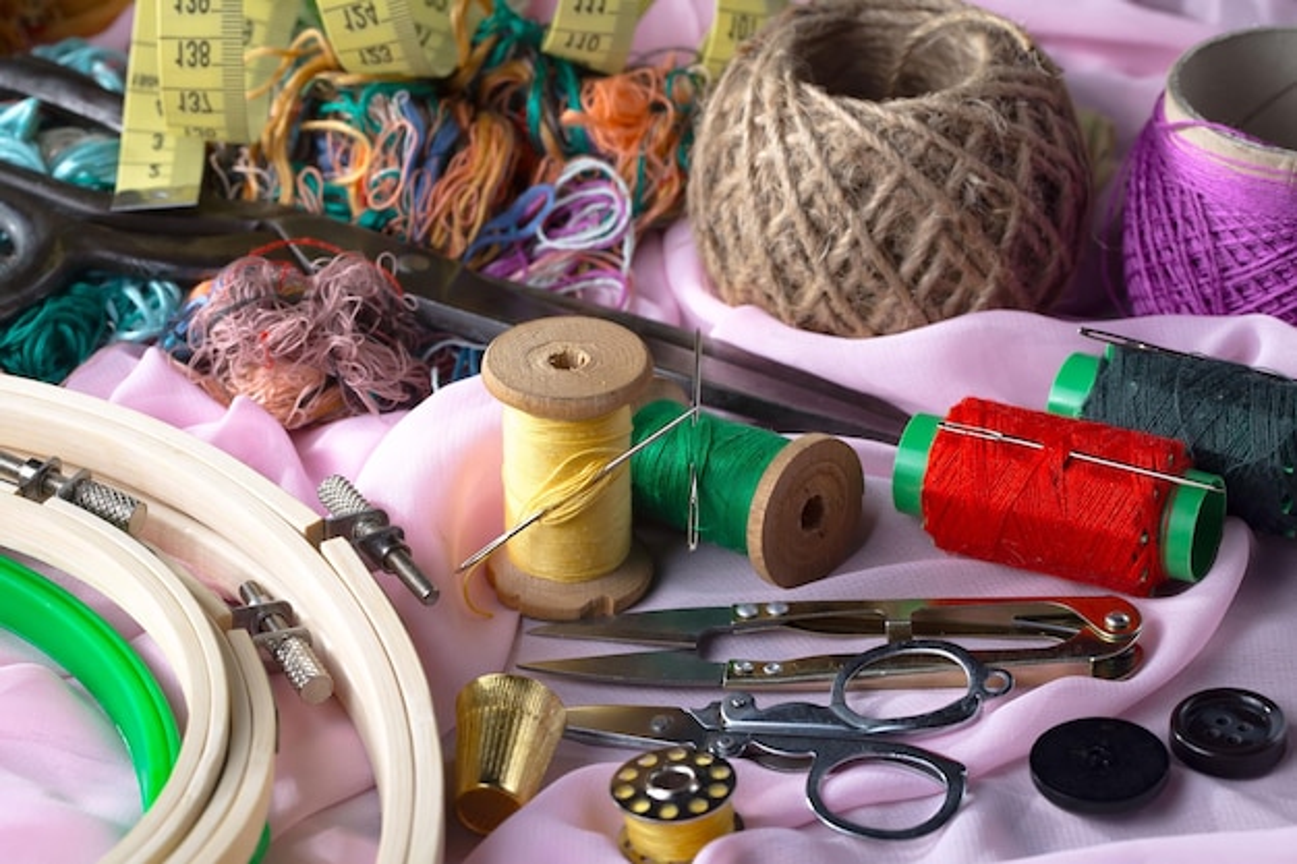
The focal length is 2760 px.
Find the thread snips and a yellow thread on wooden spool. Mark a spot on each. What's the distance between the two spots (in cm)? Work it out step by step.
Thread snips: at (887, 620), depth ~ 47.1 cm
Yellow thread on wooden spool: at (562, 463), depth ~ 47.3 cm
Gap in the image plane ~ 6.2 cm
Depth gap = 47.3 - 47.1 = 0.2 cm
Straight-line distance = sqrt(gap in the image plane**2 + depth gap**2) = sqrt(6.2**2 + 0.2**2) = 6.2 cm
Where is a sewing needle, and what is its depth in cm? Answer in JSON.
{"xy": [1076, 454], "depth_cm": 47.7}
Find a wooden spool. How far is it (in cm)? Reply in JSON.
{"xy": [570, 396], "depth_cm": 46.3}
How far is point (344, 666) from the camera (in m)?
0.454
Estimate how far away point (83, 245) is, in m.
0.556
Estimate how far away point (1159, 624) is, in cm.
47.0
